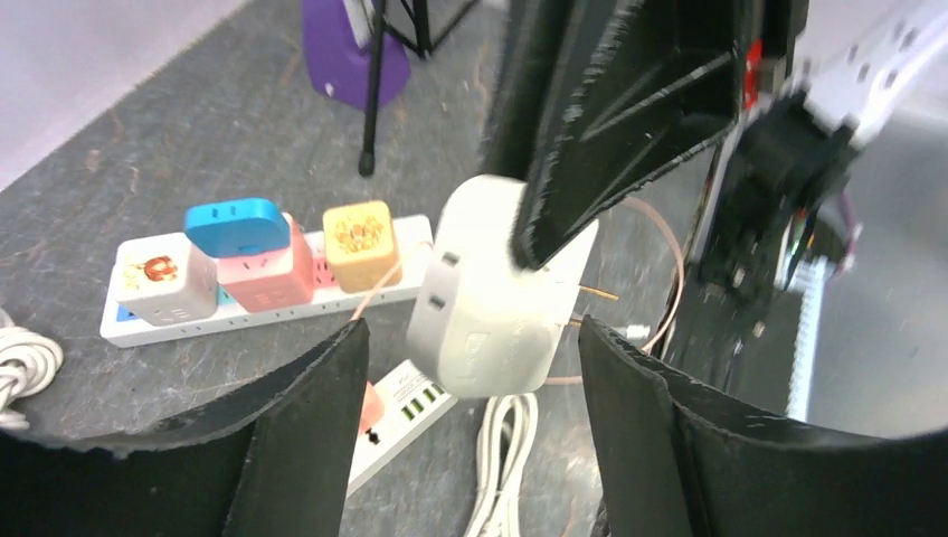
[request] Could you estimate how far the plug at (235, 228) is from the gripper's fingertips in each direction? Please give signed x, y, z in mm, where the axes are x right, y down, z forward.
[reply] (-176, -49, 199)
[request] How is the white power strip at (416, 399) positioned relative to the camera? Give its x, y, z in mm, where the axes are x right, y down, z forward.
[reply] (-53, 104, 390)
